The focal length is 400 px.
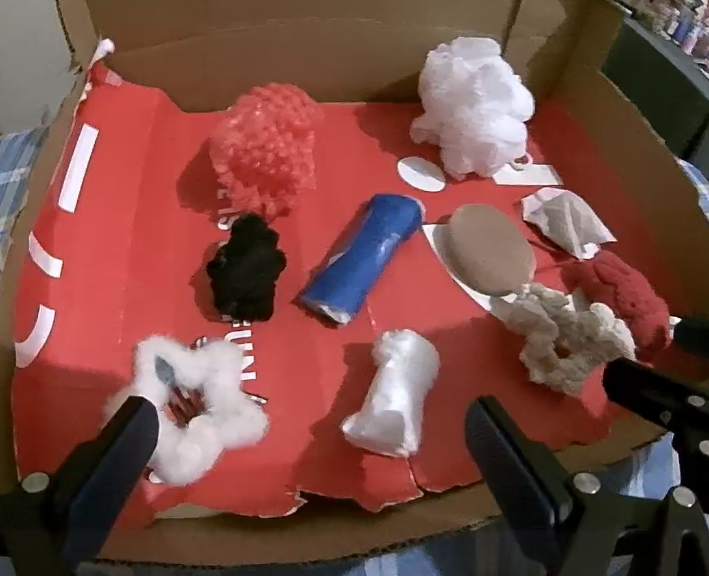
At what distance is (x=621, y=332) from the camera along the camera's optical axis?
0.563 ft

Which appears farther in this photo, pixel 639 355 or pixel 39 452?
pixel 639 355

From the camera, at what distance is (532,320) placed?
17.0cm

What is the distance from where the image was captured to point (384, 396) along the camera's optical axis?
0.475 ft

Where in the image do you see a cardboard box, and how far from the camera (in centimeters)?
[296,539], 11.2 centimeters

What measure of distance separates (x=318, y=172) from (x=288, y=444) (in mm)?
153

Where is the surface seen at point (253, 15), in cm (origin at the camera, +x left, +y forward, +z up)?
(5.6, 19.4, 16.5)

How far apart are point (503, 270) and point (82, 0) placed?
0.922ft

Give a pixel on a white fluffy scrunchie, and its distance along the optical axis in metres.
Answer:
(196, 410), 0.141 metres

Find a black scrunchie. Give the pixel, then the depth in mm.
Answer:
(247, 266), 158 mm

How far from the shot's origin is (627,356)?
162 mm

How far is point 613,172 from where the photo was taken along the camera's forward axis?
0.24 metres

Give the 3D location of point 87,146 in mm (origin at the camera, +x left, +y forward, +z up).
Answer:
(140, 167, 77)

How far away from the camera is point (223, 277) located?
0.516ft

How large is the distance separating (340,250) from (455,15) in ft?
0.61

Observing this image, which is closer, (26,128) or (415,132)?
(415,132)

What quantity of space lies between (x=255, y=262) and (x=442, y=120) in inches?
5.55

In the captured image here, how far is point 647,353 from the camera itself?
0.583 feet

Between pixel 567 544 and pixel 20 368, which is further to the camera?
pixel 20 368

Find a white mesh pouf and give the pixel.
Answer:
(473,105)

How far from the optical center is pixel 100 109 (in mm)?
180

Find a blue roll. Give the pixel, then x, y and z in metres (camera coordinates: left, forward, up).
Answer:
[361, 257], at (-0.003, 0.181, 0.014)
